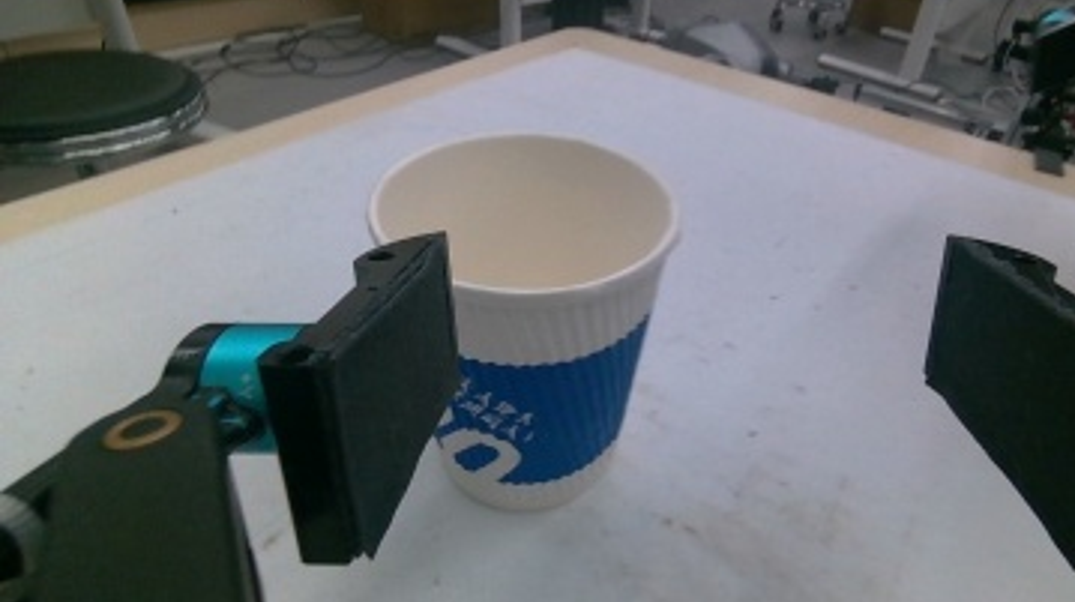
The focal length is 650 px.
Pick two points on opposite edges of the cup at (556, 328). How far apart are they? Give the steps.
True size ≈ 10.3 cm
Endpoints: (496, 135), (600, 466)
Size in the image = √((600 - 496)² + (466 - 135)²) = 347 px
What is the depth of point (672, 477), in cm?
20.9
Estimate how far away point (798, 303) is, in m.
0.292
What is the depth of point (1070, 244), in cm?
36.4
